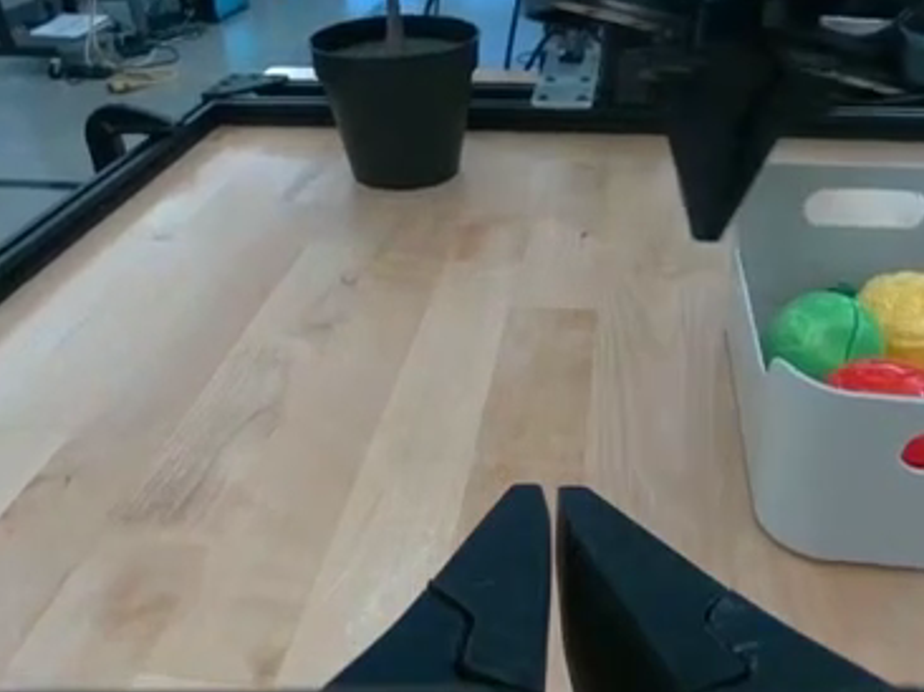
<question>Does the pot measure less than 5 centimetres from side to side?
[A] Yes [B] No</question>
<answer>[B] No</answer>
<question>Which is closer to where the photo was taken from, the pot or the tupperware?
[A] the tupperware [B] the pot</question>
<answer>[A] the tupperware</answer>
